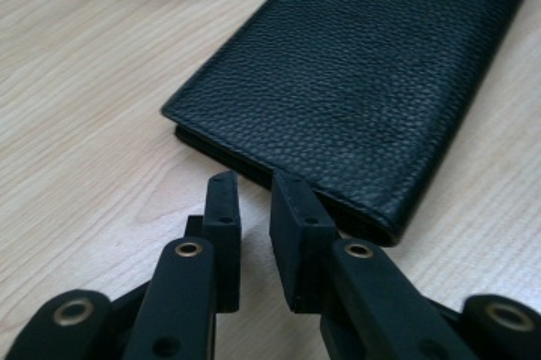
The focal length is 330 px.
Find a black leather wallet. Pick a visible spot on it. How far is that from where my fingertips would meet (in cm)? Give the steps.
Where the fingertips would meet: pixel (250, 201), depth ≈ 11.4 cm
Black leather wallet: pixel (326, 99), depth ≈ 12.2 cm
Ahead = object depth - fingertip depth = 12.2 - 11.4 = 0.8 cm
Right of the fingertips ≈ 2.9 cm
Down from the fingertips ≈ -3.8 cm
Straight-line distance = √(ahead² + right² + down²) = √(0.8² + 2.9² + (-3.8)²) = 4.8 cm
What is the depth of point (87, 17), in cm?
20.0
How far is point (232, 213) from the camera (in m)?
0.08
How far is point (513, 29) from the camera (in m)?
0.15
